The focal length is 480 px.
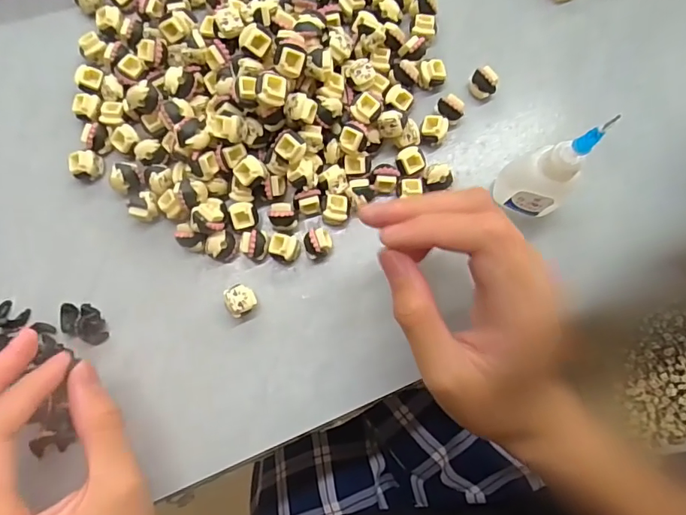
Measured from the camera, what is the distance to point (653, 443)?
0.821 meters

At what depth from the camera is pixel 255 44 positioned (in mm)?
246

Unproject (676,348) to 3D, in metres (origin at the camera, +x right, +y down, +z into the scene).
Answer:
(0.609, 0.165, 0.861)

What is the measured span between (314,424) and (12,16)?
306mm

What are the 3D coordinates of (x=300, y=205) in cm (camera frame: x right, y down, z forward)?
(-2.3, -2.9, 26.5)

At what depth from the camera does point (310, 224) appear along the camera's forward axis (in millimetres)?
277

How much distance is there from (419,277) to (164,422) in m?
0.160

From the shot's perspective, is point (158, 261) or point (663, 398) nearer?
point (158, 261)

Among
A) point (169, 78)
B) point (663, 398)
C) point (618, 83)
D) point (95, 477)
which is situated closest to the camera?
point (95, 477)

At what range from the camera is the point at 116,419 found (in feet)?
0.728

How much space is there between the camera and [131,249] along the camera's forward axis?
27.5 cm

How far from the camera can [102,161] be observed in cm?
27.9

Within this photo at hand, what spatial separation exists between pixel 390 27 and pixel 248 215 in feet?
0.450

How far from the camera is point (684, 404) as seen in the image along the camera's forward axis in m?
0.836

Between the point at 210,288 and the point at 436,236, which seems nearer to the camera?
the point at 436,236

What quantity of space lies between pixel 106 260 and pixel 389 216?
0.169 meters

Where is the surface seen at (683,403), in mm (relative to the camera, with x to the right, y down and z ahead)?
(602, 256, 836)

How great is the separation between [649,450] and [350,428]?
662 mm

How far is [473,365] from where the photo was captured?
0.198 meters

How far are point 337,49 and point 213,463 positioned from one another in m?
0.231

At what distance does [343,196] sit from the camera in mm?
266

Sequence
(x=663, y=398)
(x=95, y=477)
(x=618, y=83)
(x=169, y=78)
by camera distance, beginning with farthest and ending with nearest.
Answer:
(x=663, y=398), (x=618, y=83), (x=169, y=78), (x=95, y=477)
